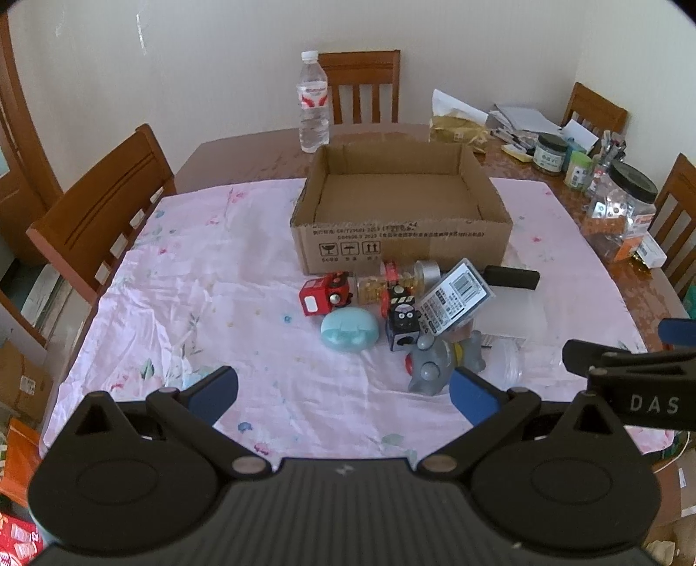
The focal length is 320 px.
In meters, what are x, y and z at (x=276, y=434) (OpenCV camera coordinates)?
(-0.062, 0.127, 0.268)

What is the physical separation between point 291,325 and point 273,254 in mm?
120

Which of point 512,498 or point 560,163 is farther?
point 560,163

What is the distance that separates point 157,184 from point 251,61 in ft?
2.845

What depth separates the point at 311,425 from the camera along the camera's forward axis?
0.896ft

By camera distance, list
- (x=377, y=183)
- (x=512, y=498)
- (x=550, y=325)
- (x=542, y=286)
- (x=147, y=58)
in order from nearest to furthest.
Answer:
(x=512, y=498), (x=550, y=325), (x=542, y=286), (x=377, y=183), (x=147, y=58)

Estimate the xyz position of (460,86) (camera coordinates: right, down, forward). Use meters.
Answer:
(0.522, -0.929, 1.179)

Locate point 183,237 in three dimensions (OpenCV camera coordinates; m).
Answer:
(-0.255, -0.088, 0.463)

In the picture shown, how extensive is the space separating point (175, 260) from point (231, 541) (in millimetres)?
462

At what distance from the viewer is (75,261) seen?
40.6 cm

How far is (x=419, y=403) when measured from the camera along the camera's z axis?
11.08 inches

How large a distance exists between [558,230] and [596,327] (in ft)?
0.639

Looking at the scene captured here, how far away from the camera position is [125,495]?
0.042m

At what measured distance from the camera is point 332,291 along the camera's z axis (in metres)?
0.331

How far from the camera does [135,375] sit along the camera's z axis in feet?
1.002

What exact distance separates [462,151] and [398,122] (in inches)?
39.09

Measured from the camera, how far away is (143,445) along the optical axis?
5.8 centimetres

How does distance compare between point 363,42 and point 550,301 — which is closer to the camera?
point 550,301

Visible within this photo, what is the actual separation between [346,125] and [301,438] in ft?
2.394

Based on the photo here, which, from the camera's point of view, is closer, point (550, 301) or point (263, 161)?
point (550, 301)

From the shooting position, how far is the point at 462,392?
12.3 cm

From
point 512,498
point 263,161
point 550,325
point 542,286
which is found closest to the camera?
point 512,498

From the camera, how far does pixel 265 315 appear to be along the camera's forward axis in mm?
357
